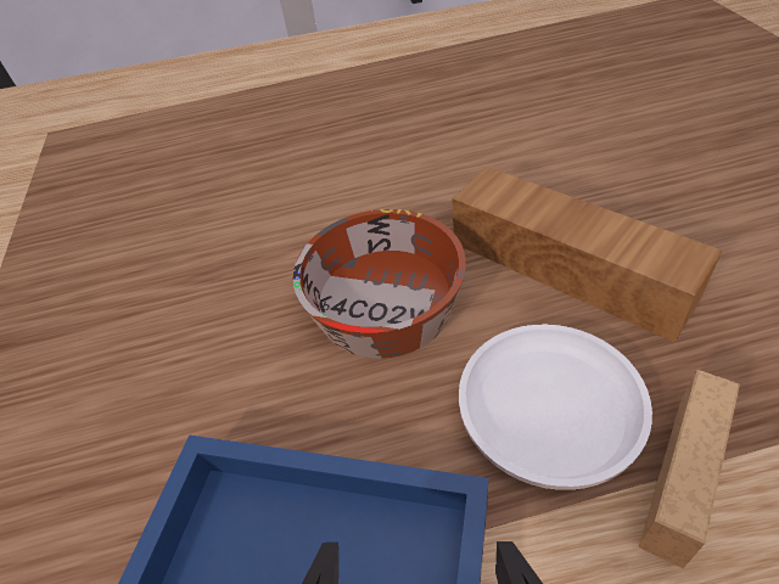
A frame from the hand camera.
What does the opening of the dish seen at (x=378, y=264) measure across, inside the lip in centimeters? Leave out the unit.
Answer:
7.9
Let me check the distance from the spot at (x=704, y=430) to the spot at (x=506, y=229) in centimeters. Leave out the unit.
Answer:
12.9
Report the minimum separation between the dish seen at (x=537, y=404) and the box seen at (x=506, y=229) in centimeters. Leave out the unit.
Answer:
2.6
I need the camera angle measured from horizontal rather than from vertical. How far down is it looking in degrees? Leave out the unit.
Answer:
47
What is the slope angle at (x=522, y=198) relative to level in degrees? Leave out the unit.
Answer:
0
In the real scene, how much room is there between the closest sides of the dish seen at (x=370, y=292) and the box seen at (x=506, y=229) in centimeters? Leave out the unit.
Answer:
1.5
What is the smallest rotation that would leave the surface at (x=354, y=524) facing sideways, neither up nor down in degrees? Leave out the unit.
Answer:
90
